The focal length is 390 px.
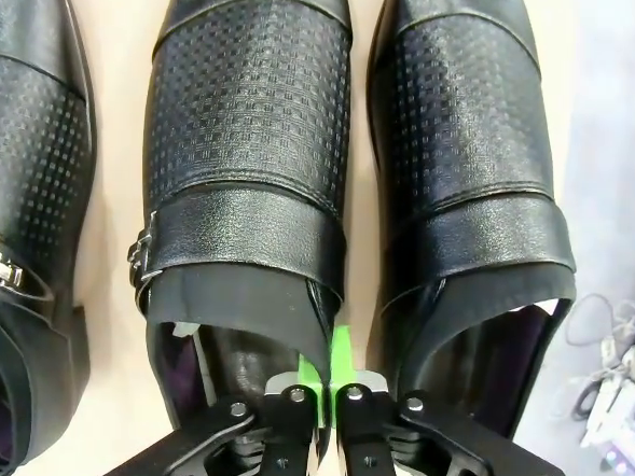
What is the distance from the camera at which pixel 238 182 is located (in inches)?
4.49

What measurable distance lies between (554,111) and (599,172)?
1.34 metres

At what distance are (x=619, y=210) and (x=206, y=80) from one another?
1651 mm

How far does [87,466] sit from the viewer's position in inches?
9.62

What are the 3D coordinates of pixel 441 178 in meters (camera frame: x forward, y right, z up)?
(0.129, 0.042, 0.021)

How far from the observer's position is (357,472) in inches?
2.93

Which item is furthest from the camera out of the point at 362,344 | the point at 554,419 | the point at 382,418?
the point at 554,419

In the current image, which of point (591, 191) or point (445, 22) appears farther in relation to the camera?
point (591, 191)

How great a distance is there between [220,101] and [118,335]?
0.16m

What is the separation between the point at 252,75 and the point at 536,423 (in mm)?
2001

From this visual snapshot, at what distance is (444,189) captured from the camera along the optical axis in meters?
0.13

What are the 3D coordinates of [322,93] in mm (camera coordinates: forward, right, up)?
(130, 2, 50)

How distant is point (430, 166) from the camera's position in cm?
13.3

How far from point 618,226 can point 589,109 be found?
501mm

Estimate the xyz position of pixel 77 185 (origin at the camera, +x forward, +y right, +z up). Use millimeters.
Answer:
(162, -115, 25)

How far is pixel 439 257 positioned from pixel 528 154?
51 mm

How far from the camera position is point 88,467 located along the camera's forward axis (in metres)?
0.24

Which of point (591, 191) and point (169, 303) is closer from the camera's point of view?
point (169, 303)

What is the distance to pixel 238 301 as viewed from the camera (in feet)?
0.33

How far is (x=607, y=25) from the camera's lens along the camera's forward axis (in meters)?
1.00

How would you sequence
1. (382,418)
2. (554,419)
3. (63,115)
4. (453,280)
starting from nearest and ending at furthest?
(382,418), (453,280), (63,115), (554,419)

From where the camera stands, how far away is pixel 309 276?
0.11 m

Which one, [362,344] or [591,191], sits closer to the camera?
[362,344]
